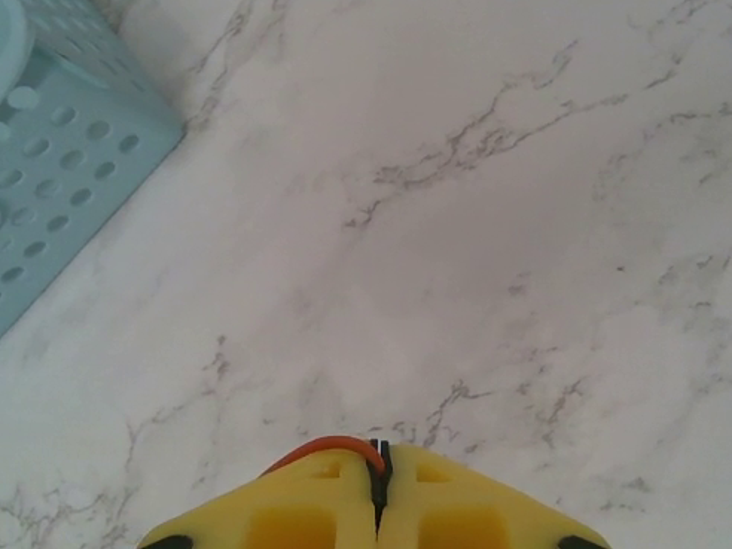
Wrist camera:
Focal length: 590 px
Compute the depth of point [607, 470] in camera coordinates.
16.6 cm

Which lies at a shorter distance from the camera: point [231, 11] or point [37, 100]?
Point [37, 100]

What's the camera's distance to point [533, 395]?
17.7 cm

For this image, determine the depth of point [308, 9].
22.8 cm

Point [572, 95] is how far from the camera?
18.4 cm

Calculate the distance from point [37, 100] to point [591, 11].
17.6 cm

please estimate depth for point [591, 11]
18.5 cm

